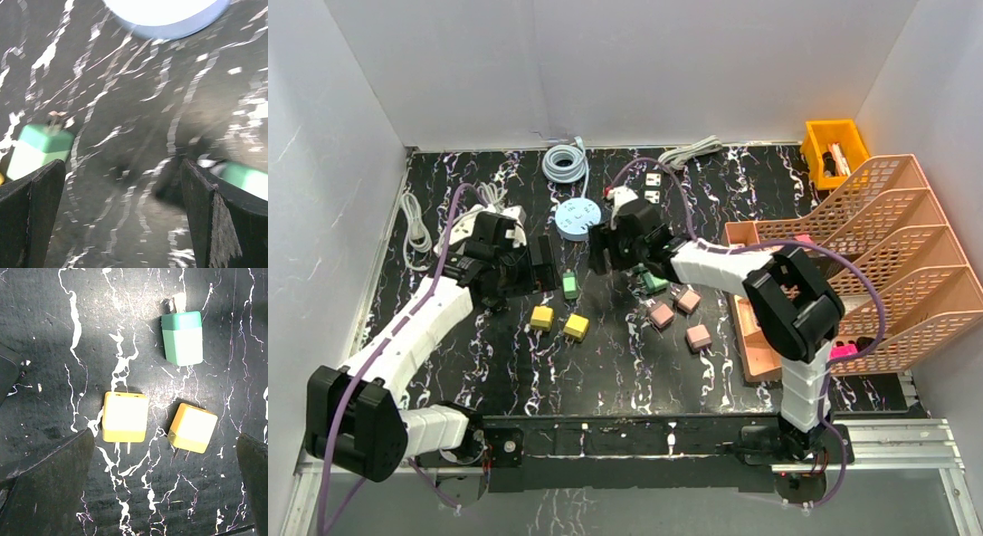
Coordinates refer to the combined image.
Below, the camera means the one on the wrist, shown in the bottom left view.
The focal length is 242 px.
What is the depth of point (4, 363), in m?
0.18
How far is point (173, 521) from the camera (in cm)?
31.5
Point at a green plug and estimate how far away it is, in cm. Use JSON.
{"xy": [182, 337], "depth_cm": 20.8}
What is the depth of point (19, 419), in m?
0.22
